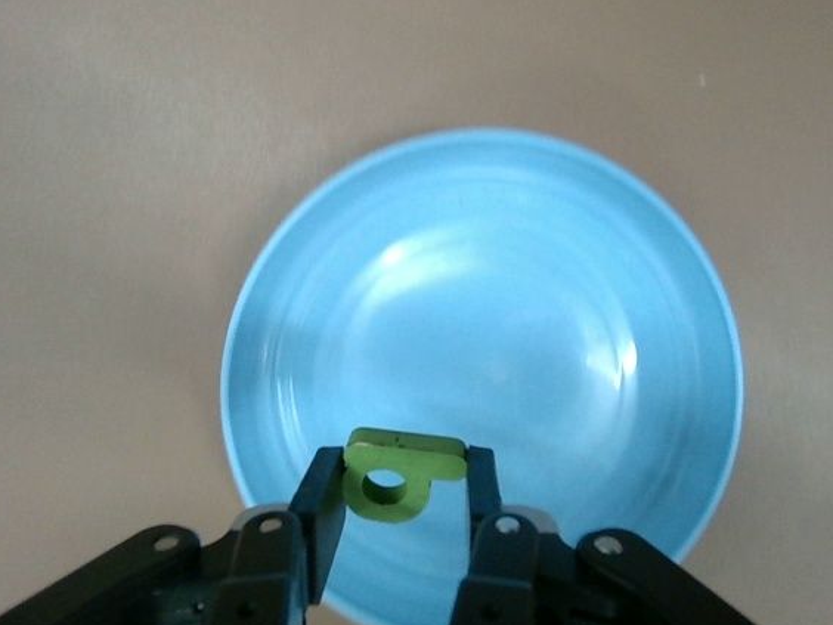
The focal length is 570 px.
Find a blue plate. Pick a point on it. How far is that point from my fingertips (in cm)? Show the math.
Where the fingertips would meet: at (403, 502), depth ~ 16.4 cm
Blue plate: at (488, 287), depth ~ 23.7 cm
Ahead = object depth - fingertip depth = 23.7 - 16.4 = 7.3 cm
Right of the fingertips ~ 3.1 cm
Down from the fingertips ~ -6.2 cm
Straight-line distance = sqrt(ahead**2 + right**2 + down**2) = sqrt(7.3**2 + 3.1**2 + (-6.2)**2) = 10.1 cm
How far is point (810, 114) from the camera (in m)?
0.24
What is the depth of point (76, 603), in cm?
9.2
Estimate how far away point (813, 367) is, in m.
0.25
